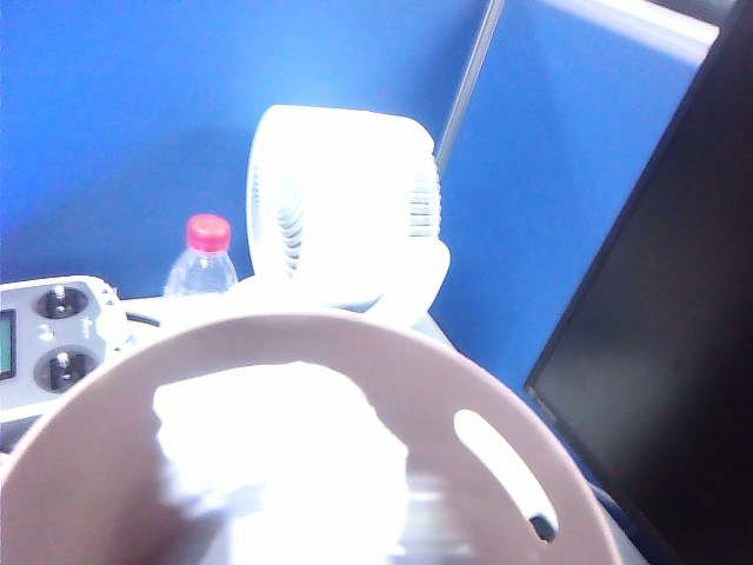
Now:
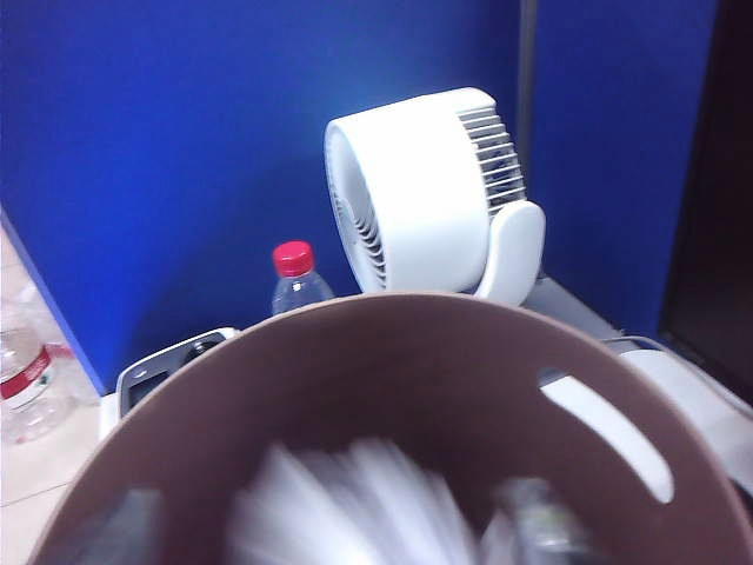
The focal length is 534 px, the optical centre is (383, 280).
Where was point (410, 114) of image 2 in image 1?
[359, 130]
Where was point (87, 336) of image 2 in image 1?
out of view
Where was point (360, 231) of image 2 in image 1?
[280, 222]
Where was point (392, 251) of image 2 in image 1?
[310, 253]
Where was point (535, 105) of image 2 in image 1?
[458, 153]
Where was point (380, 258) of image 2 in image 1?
[295, 255]
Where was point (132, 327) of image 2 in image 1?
out of view
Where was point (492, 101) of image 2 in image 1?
[431, 142]
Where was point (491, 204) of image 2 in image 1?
[409, 234]
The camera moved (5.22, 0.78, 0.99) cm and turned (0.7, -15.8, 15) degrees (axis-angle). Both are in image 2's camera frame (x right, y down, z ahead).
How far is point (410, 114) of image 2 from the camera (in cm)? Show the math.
Match in image 1: (359, 130)
Lens distortion: small
Corrected for the turn = (359, 130) rotated by (-0.7, 15.8, -15) degrees = (468, 127)
Disparity in x = 468 - 410 = 58 px
Pixels from centre = 468 - 383 = 85 px
Depth = (focal length × move right - pixels from centre × move ahead) / disparity = (534 × 5.22 - 85 × 0.99) / 58 = (2787.48 - 84.15) / 58 = 2703.33 / 58 = 46.6 cm
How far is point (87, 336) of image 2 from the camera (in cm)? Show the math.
Match in image 1: out of view, so can't triangulate
Depth ≈ 56.2 cm
